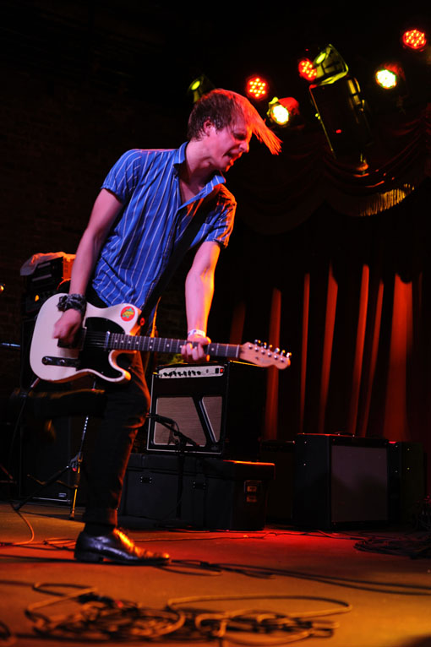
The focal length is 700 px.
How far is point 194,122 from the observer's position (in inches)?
111

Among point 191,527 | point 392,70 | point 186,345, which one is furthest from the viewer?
point 392,70

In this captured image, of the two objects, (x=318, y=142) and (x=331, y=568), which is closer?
(x=331, y=568)

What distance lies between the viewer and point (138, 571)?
2.45 meters

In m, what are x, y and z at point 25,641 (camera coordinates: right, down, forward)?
(-0.41, 0.69, 1.52)

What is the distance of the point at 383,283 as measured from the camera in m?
6.17

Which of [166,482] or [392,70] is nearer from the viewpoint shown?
[166,482]

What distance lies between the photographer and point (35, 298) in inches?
217

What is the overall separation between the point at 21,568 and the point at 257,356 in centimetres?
110

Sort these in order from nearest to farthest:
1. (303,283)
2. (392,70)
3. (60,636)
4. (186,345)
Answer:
(60,636) → (186,345) → (392,70) → (303,283)

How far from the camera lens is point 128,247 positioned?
270 centimetres

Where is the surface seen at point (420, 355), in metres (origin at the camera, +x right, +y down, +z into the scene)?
(1.66, 0.26, 5.71)

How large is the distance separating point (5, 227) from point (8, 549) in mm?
4702

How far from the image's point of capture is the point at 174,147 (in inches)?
316

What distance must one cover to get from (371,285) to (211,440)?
236 cm

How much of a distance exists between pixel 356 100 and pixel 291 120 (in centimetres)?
81

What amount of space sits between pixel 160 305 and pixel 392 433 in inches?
121

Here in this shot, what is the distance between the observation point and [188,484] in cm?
464

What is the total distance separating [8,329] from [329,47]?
3.95 meters

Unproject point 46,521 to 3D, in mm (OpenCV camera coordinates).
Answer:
(-1033, 1214, 4309)

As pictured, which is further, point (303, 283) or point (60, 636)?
point (303, 283)

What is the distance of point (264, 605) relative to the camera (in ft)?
6.57

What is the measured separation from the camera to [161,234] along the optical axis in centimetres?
276
